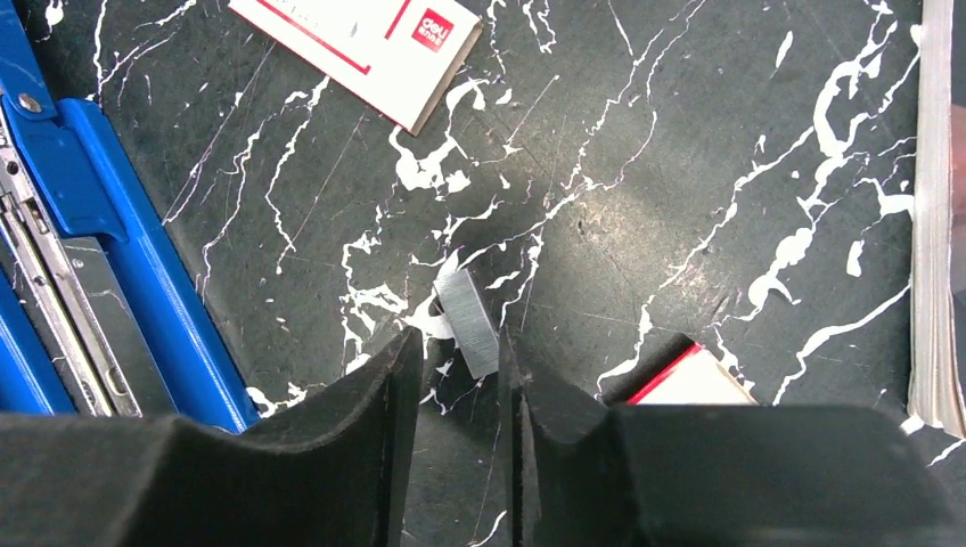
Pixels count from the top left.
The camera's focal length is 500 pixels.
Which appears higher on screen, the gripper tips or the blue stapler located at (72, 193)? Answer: the blue stapler located at (72, 193)
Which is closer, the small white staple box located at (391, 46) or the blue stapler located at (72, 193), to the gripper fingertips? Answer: the small white staple box
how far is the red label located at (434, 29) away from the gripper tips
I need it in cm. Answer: 9.2 centimetres
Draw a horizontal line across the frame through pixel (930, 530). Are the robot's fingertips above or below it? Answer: above
